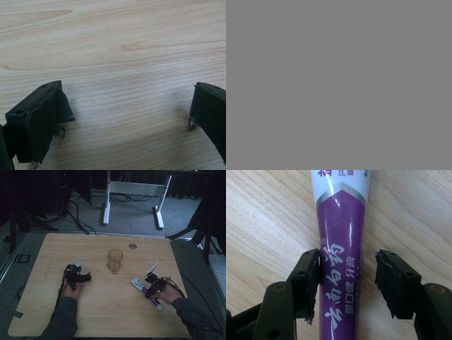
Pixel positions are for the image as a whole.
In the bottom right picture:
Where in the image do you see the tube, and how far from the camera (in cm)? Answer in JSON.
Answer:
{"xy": [341, 241], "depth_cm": 7.5}

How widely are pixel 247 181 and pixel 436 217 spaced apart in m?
0.137

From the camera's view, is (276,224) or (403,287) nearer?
(403,287)

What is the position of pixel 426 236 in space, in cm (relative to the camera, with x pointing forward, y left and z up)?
(11.2, -6.2, 1.3)

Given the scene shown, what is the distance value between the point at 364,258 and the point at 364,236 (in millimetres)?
16

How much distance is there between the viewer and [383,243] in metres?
0.114

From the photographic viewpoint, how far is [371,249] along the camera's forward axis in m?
0.116

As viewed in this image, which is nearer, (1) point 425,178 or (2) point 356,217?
(2) point 356,217

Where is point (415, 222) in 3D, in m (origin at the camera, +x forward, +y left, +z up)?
(0.110, -0.054, 0.023)

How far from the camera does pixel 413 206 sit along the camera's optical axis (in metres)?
0.108

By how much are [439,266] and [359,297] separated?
0.073m

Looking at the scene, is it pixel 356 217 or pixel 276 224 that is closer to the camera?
pixel 356 217

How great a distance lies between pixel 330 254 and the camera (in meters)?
0.077

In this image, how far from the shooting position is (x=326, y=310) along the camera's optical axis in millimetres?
83

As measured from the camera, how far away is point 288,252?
0.392 ft

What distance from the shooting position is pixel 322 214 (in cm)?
7.6

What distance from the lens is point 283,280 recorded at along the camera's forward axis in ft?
0.411

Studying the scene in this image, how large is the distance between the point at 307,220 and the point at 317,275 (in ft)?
0.158
